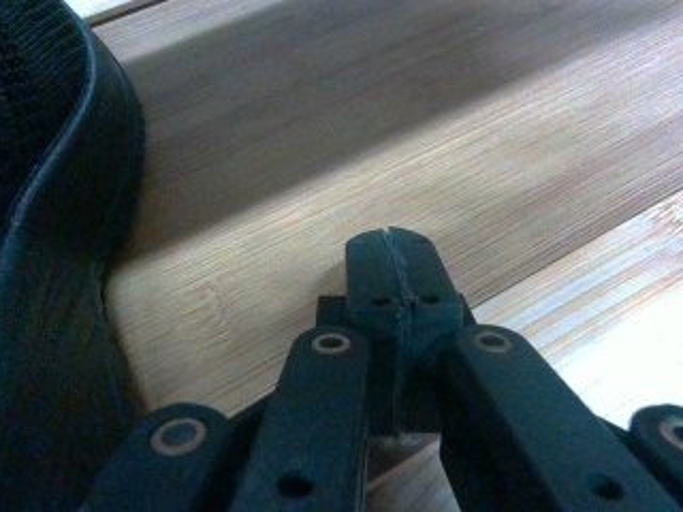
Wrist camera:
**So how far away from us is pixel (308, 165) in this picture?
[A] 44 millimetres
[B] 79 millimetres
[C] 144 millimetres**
[C]

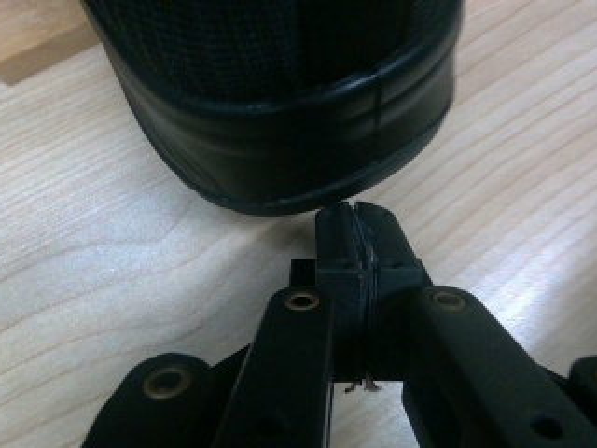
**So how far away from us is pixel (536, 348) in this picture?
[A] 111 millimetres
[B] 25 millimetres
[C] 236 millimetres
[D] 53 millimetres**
[A]

